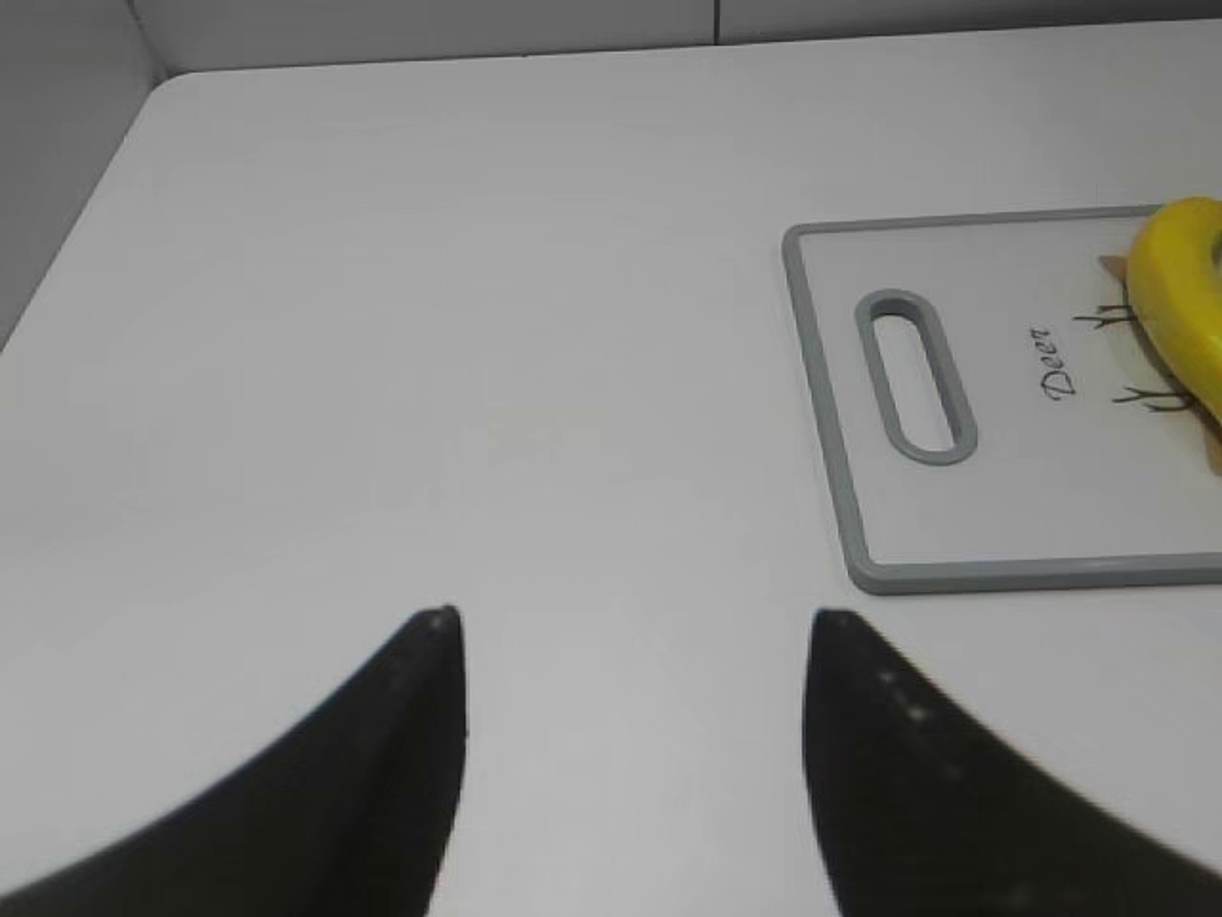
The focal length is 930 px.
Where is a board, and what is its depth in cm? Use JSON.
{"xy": [1011, 497], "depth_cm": 39.7}
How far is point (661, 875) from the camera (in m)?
0.32
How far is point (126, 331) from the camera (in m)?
0.50
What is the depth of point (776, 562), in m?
0.39
